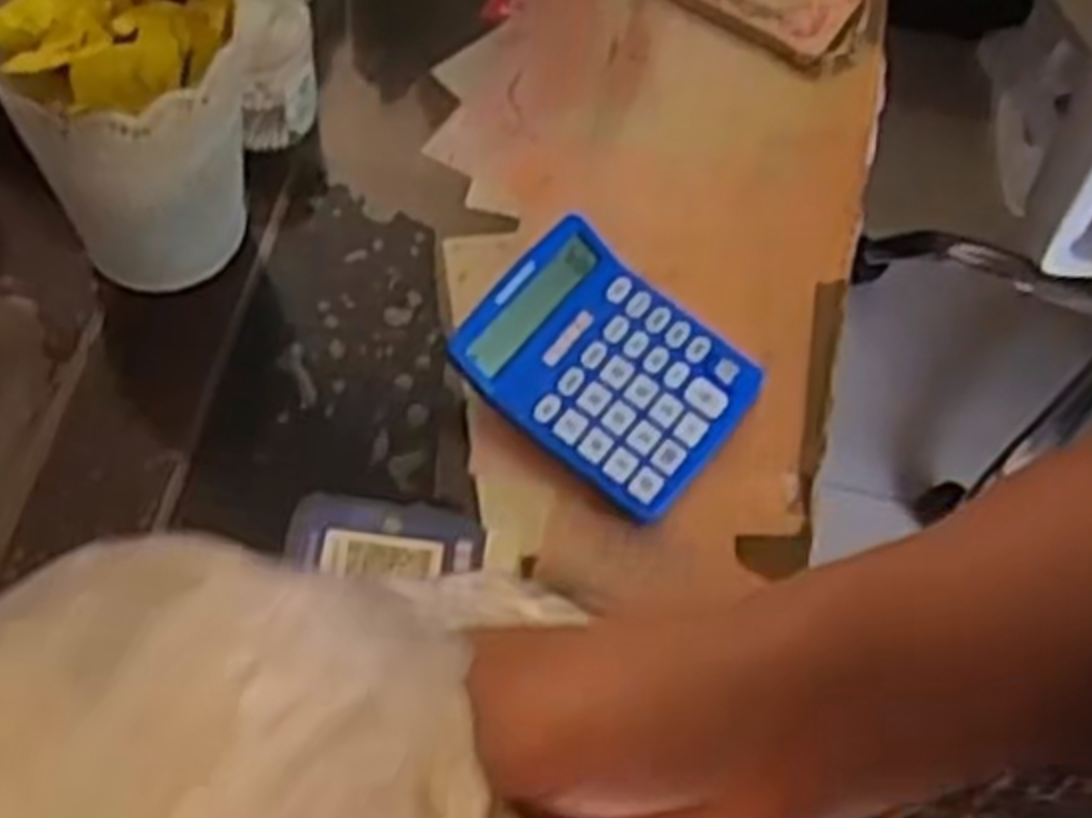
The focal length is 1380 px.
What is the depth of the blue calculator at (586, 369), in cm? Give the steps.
Edge pixels: (495, 282), (710, 462)
Physical span ≈ 15.3 cm
Apparent span = √((710 − 495)² + (462 − 282)²) = 280 px
Depth = focal length × physical span / apparent span = 1380 × 15.3 / 280 = 75.4 cm
